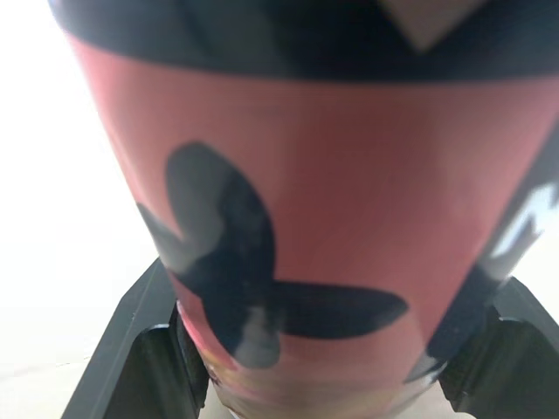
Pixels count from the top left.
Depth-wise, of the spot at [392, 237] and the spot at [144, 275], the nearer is the spot at [392, 237].
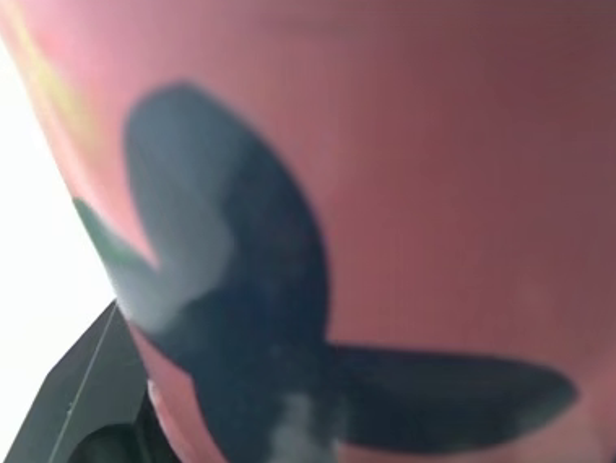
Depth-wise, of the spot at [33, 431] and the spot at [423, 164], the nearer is the spot at [423, 164].
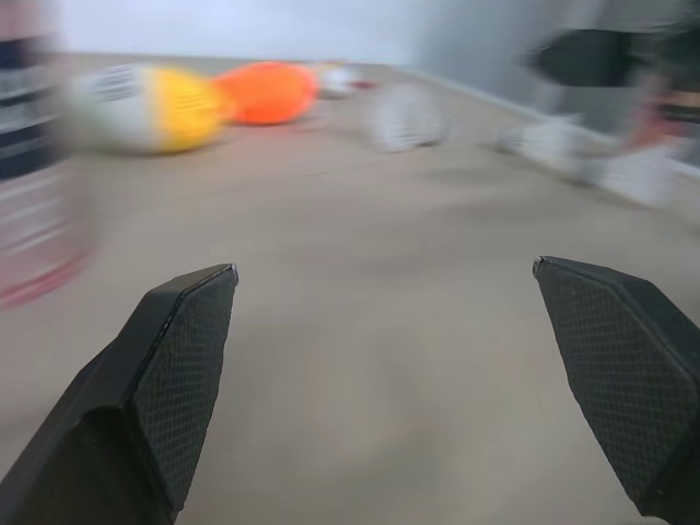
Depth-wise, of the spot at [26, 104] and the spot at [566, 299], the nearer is the spot at [566, 299].
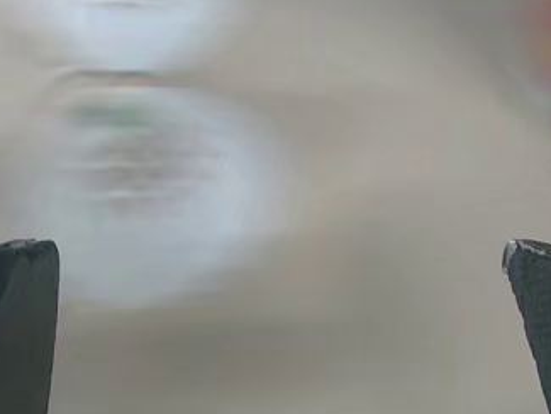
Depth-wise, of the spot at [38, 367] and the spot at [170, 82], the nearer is the spot at [38, 367].
